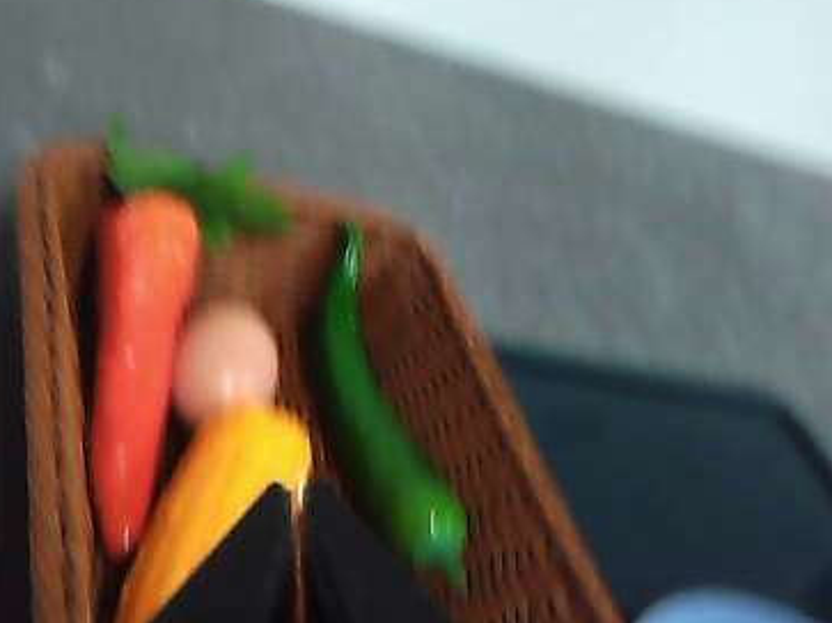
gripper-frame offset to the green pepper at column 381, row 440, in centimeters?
The fingertips will meet the green pepper at column 381, row 440 after a gripper-frame move of 3.2cm to the right, 14.2cm down and 25.9cm forward.

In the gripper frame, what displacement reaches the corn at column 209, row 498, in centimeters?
The hand-frame displacement from the fingertips to the corn at column 209, row 498 is 3.0cm to the left, 11.7cm down and 18.0cm forward.

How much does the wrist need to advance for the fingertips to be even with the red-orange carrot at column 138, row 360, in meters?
Estimated 0.235m.

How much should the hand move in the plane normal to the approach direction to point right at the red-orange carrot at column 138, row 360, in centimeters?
Move the gripper 5.9cm to the left and 9.5cm down.

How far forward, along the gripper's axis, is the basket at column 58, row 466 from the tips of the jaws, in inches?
Approx. 6.4in.

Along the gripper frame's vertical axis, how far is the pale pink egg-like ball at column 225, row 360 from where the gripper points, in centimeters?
The gripper should go 10.2cm down.

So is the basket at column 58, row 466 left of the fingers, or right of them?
Easy: left.

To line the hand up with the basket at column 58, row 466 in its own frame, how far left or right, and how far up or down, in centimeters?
To center the basket at column 58, row 466 on the tool axis, the gripper moves 7.2cm to the left and 9.4cm down.

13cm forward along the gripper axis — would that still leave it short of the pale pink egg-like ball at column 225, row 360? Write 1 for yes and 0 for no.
1

